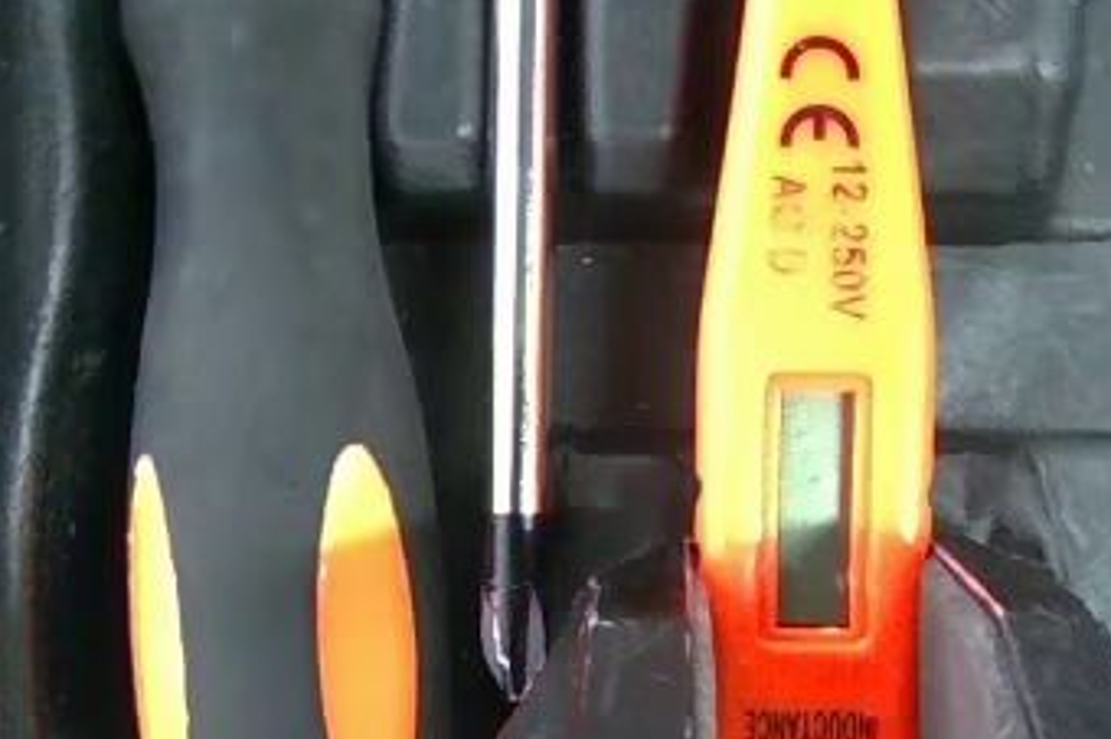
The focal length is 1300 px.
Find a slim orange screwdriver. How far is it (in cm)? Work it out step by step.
Pixel: (805, 377)
Opposite edges: (694, 418), (936, 418)
Span in pixels = 936 - 694 = 242 px
Actual span ≈ 1.7 cm
Depth = focal length * actual span / span in pixels = 1300 * 1.7 / 242 = 9.1 cm
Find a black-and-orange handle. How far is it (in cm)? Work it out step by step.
Pixel: (272, 668)
Opposite edges: (133, 477), (430, 463)
Span in pixels = sqrt((430 - 133)^2 + (477 - 463)^2) = 297 px
Actual span ≈ 2.2 cm
Depth = focal length * actual span / span in pixels = 1300 * 2.2 / 297 = 9.6 cm
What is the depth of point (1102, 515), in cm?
12.0
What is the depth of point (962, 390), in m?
0.118
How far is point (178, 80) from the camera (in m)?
0.097
